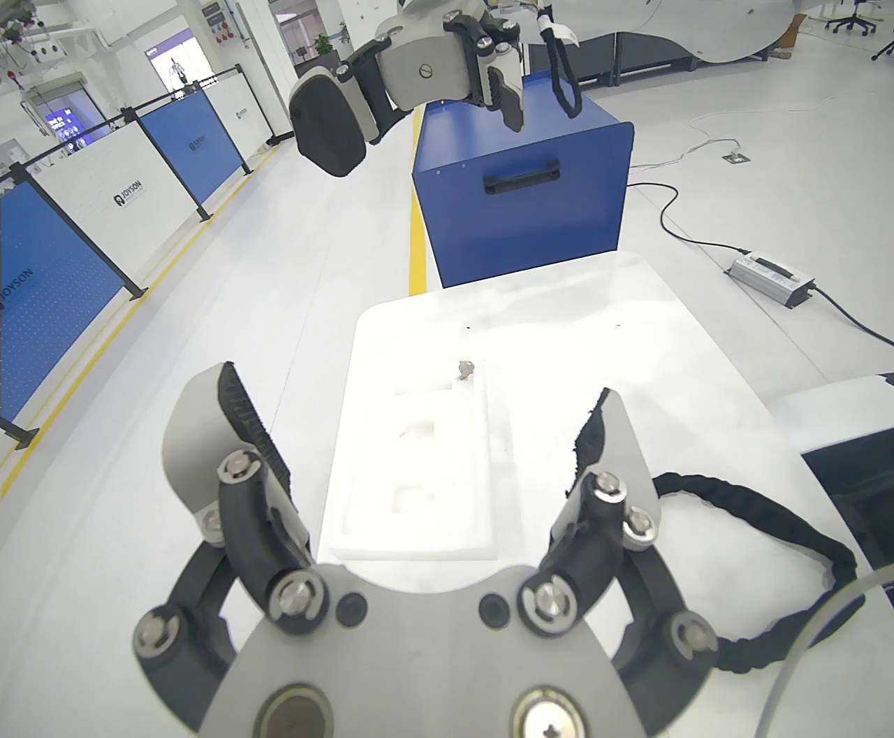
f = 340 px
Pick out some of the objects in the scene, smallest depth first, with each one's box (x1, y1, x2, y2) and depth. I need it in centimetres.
1. small gray metal part: [511, 687, 586, 738]; 4.5 cm
2. small gray metal part: [133, 611, 180, 658]; 5.8 cm
3. small gray metal part: [670, 611, 719, 660]; 6.0 cm
4. small gray metal part: [594, 471, 627, 503]; 8.4 cm
5. blue metal box: [413, 72, 633, 287]; 66.5 cm
6. silver power adapter: [726, 251, 815, 308]; 114.3 cm
7. white barrier panel: [35, 123, 196, 279]; 275.6 cm
8. blue barrier panel: [142, 92, 242, 202]; 357.8 cm
9. white barrier panel: [205, 73, 273, 160]; 441.7 cm

